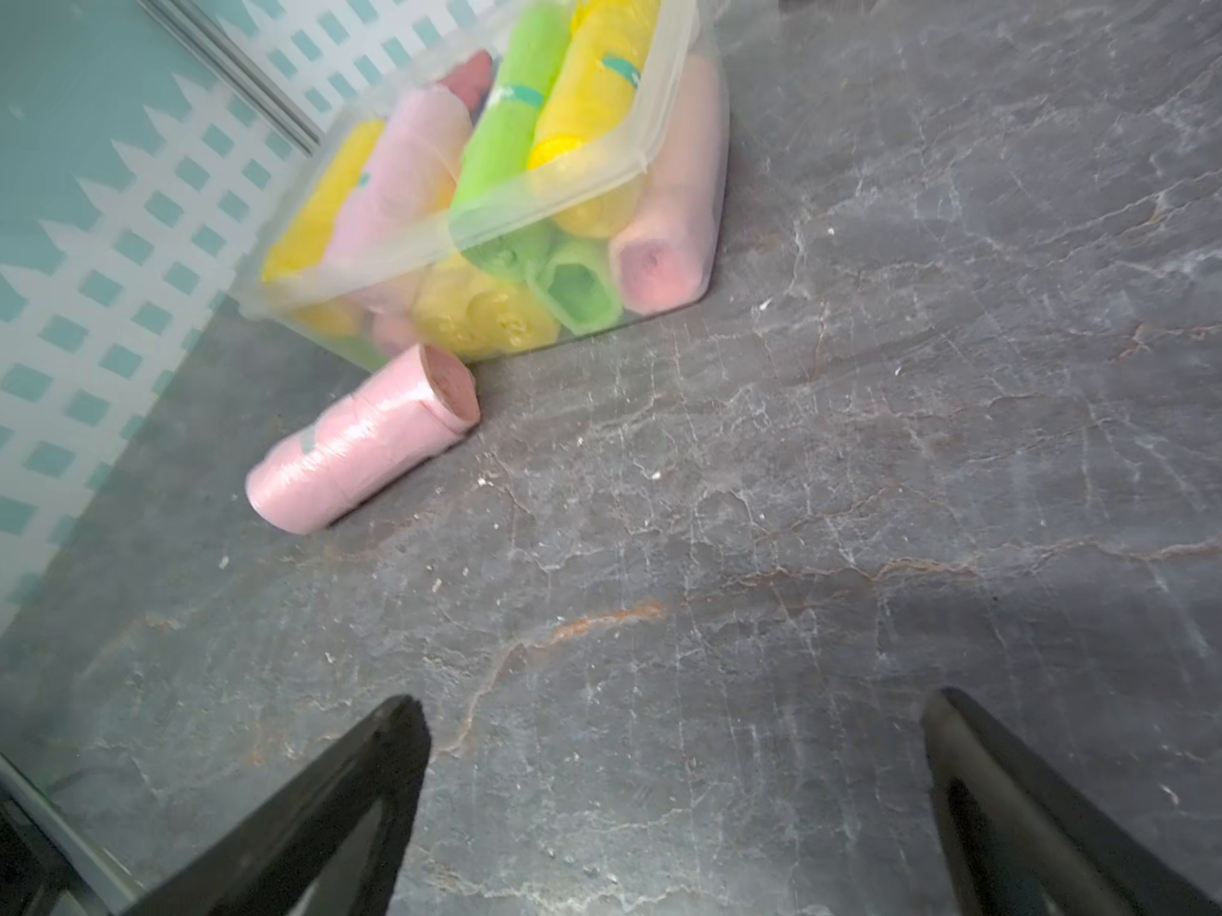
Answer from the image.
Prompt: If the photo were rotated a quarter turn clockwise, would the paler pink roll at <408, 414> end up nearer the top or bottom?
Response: Top.

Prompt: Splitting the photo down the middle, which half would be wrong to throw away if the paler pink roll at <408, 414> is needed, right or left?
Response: Left.

